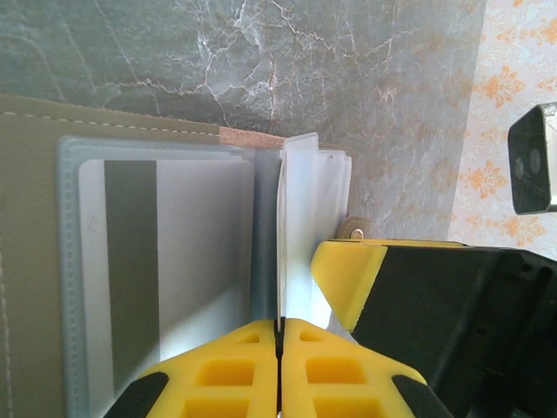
| camera depth of the spot at (503, 70) | 49.8 cm |
| the cover at (35, 261) depth estimate | 7.2 cm |
| depth reading for the spot at (217, 162) | 10.8 cm |
| sensor-to-spot at (486, 212) distance | 53.9 cm |
| lens-to-spot at (466, 105) distance | 46.7 cm |
| distance camera to the spot at (508, 389) | 10.4 cm |
